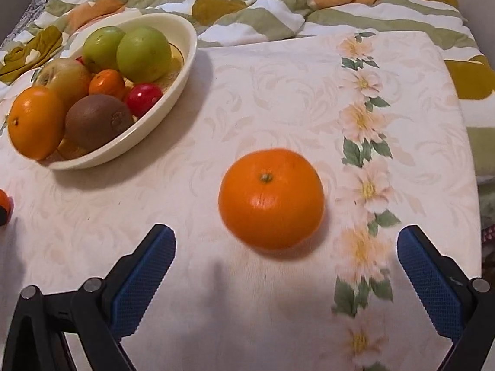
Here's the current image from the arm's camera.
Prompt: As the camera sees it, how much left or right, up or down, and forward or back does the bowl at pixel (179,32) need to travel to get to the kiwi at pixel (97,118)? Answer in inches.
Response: 0.8 inches left; 3.9 inches down; 3.4 inches back.

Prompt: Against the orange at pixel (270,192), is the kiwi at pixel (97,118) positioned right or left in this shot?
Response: Left.

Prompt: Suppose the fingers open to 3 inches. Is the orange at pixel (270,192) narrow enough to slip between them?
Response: Yes.

